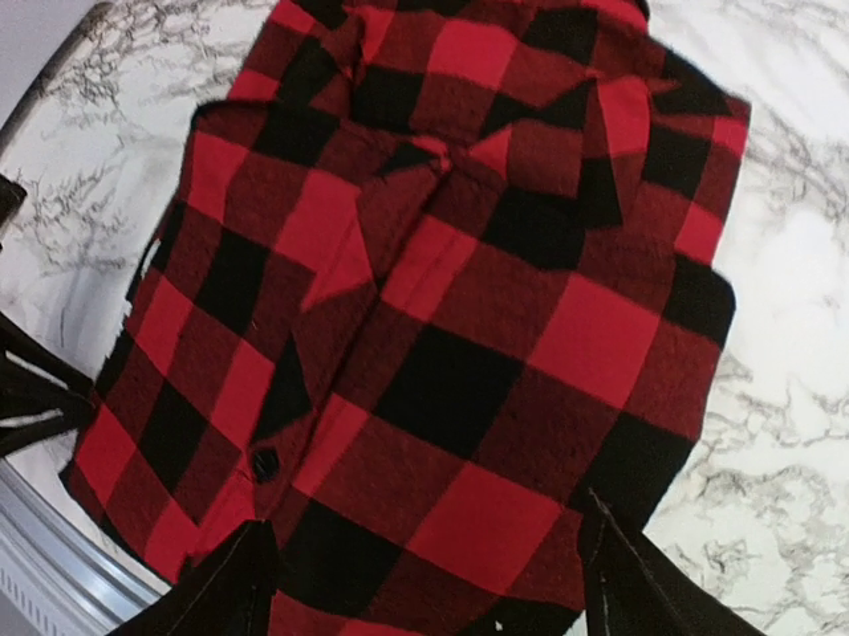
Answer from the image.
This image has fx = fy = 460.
the fabric located at (431, 308) lateral offset from jaws - right by 0.6 cm
the fabric located at (431, 308) above/below tool axis (wrist cam) - up by 1.4 cm
depth to the fabric located at (431, 308) - 17.2 cm
